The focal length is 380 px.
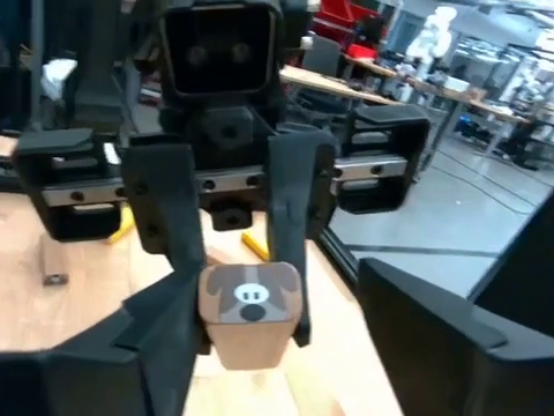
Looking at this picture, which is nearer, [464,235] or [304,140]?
[304,140]

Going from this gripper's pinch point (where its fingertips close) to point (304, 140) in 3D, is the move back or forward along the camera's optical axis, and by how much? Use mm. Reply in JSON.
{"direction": "forward", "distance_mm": 45}

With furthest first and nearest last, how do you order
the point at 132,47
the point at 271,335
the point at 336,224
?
the point at 336,224
the point at 132,47
the point at 271,335

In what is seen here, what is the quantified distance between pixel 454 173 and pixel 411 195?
1.468 meters

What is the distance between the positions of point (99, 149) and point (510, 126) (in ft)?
19.745

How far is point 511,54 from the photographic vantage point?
4969 mm

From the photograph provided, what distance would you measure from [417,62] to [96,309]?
350.1cm

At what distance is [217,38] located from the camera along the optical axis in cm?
15.0

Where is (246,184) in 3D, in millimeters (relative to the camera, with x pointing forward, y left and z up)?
(174, 15, 11)

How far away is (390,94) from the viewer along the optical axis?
3.563 m

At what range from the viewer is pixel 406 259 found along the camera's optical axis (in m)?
2.521

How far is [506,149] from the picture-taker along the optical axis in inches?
206.23

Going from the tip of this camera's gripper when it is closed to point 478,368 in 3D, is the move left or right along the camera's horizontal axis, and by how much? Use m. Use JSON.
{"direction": "right", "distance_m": 0.031}

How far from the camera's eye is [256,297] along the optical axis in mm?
90

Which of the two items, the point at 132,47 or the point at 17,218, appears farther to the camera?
the point at 17,218

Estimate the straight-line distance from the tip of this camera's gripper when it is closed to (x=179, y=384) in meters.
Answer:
0.041

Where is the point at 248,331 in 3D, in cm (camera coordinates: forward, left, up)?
(9.1, 0.7, -3.0)

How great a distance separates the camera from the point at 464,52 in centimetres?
516.1

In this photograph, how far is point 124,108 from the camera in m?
0.474

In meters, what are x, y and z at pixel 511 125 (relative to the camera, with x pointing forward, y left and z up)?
(5.163, -3.080, 1.088)

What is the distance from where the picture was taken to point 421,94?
3401 millimetres

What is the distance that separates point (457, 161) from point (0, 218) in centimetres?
564.5

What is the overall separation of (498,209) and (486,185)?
744 millimetres

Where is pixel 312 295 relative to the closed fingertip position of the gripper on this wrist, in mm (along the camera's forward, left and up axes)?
(387, -44, -96)

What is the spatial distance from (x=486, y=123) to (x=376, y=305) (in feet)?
20.463

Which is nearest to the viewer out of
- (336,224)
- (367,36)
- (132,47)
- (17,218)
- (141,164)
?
(141,164)
